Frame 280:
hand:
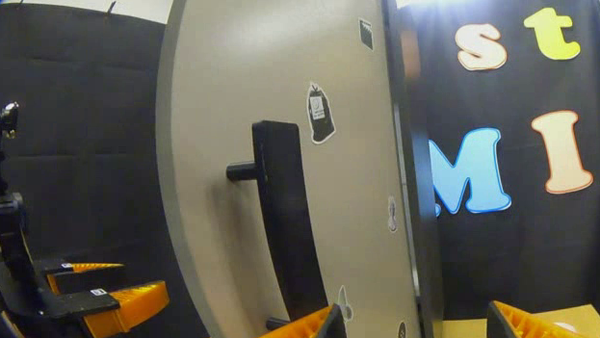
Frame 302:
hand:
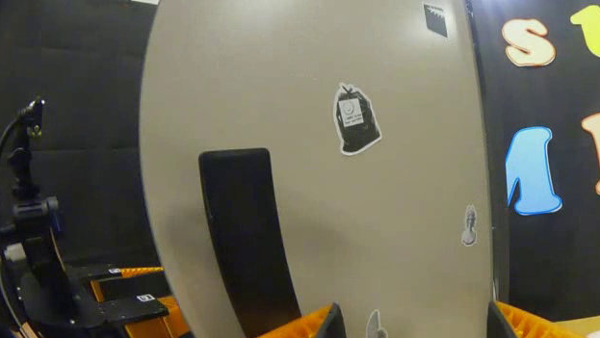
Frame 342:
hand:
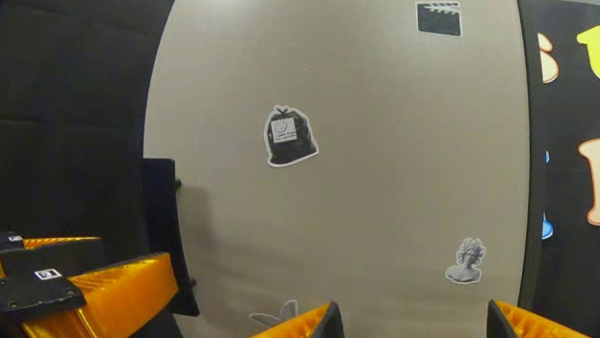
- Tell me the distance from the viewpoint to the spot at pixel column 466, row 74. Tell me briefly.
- Roughly 23.4 centimeters from the viewpoint.
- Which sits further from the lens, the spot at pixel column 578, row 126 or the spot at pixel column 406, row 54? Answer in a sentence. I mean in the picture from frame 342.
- That's the spot at pixel column 578, row 126.
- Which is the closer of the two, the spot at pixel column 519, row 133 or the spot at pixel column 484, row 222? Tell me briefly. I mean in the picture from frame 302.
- Closer: the spot at pixel column 484, row 222
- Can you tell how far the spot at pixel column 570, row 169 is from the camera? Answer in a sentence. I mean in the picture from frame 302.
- The spot at pixel column 570, row 169 sits about 60.8 centimeters away.
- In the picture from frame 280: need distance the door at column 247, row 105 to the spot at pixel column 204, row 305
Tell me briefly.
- About 12.8 centimeters, straight-line.
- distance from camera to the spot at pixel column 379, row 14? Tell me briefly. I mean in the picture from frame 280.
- 40.9 centimeters.
